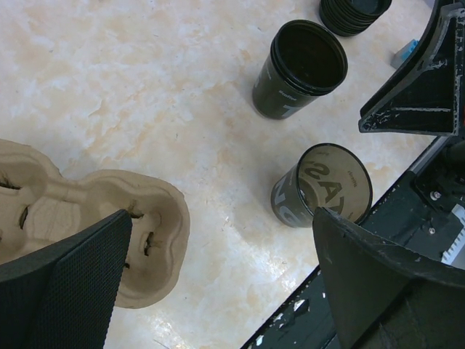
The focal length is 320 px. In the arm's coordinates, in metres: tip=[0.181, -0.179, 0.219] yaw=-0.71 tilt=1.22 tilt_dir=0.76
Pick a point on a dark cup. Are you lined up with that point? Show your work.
Dark cup: at (303, 73)
Spot straight below the gripper: (182, 246)
Gap right in the image ≈ 0.131 m
Gap up in the image ≈ 0.199 m
Image right, in the arm's axes = (cos(yaw), sin(yaw)) = (cos(-0.71), sin(-0.71)) = (0.758, -0.652)
Image up, in the arm's axes = (-sin(yaw), cos(yaw)) = (0.652, 0.758)
Move = gap right · image right + gap up · image up = 0.131 · (0.758, -0.652) + 0.199 · (0.652, 0.758) = (0.229, 0.065) m
Target = tip + move = (0.181, -0.179) + (0.229, 0.065) = (0.410, -0.114) m
Distance to move = √(0.229² + 0.065²) = 0.238 m
Lined up (within 0.02 m)? 0.238 ≥ 0.02, so no
